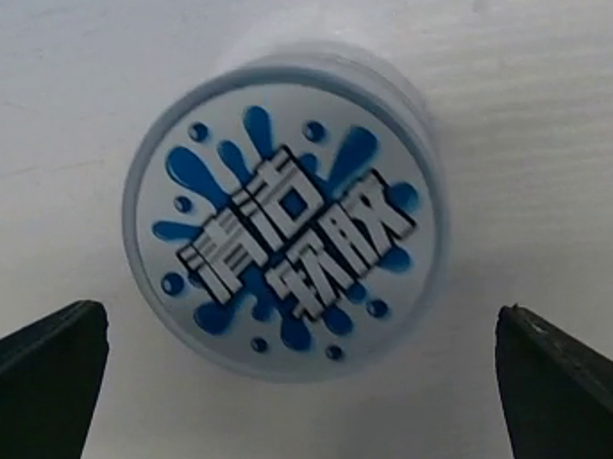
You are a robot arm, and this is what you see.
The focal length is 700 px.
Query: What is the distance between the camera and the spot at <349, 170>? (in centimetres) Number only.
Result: 13.0
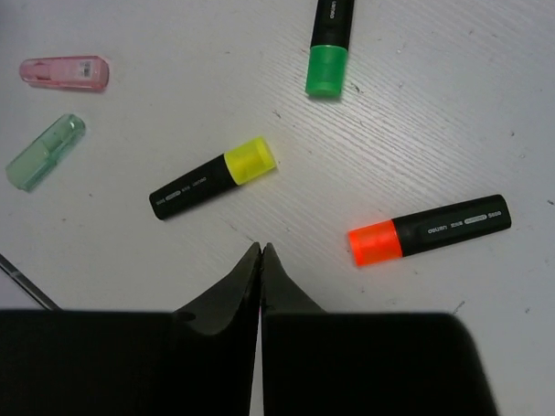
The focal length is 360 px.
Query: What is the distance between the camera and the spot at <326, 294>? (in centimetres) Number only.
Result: 26.7
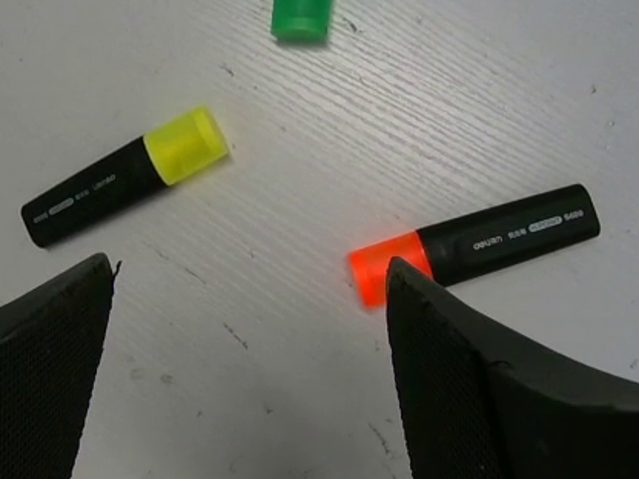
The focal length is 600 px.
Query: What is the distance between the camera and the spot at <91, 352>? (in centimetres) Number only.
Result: 13.1
